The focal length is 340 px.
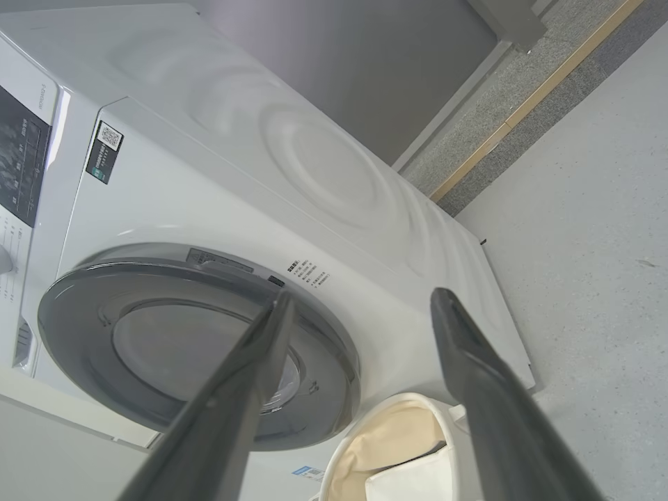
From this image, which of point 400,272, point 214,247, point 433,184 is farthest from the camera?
point 433,184

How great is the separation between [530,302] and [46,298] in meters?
0.822

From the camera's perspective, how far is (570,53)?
2.689ft

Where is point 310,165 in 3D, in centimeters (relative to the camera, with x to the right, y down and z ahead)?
(-3.5, -12.9, 52.7)

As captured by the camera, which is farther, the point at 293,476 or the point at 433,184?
the point at 433,184

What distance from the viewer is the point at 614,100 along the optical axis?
76.6 cm

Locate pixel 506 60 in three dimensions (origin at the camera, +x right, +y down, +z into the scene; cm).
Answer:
(57.0, -63.1, 109.3)

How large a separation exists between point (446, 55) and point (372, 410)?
3.627 ft

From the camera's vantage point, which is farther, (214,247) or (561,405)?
(561,405)

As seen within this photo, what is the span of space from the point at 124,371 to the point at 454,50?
4.105 ft

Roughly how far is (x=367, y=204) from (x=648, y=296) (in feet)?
1.531

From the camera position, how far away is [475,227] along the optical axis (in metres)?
0.974

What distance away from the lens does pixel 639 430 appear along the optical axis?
0.418 m

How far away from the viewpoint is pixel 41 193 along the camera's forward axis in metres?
0.408

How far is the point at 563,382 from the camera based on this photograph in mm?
537

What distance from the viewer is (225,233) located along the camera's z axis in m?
0.412

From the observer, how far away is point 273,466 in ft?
2.617

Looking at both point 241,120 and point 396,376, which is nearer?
point 241,120

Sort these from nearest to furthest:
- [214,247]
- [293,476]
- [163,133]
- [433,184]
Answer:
[163,133]
[214,247]
[293,476]
[433,184]

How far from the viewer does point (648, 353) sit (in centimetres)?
45.5

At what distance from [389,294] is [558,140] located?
0.758 metres

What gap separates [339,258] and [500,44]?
1.086m

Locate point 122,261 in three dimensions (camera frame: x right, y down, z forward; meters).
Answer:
(-0.249, 0.013, 0.425)
